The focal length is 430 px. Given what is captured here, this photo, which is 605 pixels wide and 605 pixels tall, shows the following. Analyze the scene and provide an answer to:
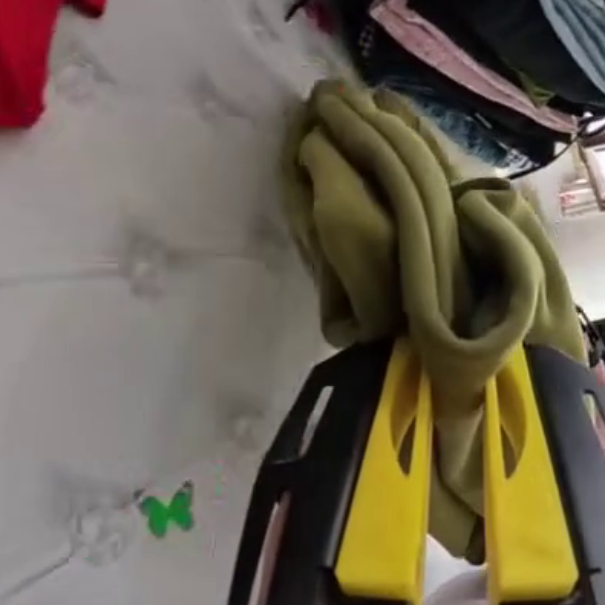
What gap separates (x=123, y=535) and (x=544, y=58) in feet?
1.945

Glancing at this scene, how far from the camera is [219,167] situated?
1.015ft

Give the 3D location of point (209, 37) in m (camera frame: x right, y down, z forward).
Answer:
(-0.090, -0.208, 0.322)

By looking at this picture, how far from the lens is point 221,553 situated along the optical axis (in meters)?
0.212

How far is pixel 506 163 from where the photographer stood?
0.667 metres

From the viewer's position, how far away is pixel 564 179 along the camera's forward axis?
2216mm

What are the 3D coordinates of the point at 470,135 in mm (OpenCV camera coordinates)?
(254, -275, 629)

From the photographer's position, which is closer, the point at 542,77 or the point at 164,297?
the point at 164,297

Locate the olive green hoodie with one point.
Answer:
(415, 236)

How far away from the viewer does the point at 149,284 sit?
0.795ft

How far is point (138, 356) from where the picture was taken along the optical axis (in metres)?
0.223

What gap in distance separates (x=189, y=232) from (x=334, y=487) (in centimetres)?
22.7

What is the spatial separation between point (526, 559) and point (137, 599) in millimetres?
191

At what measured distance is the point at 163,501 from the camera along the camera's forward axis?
0.661 feet

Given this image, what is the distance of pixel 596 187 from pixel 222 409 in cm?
230.2

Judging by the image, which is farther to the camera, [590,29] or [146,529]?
[590,29]

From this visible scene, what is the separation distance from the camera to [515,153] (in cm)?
63.2

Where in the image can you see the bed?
(31, 313)

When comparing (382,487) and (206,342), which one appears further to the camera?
(206,342)
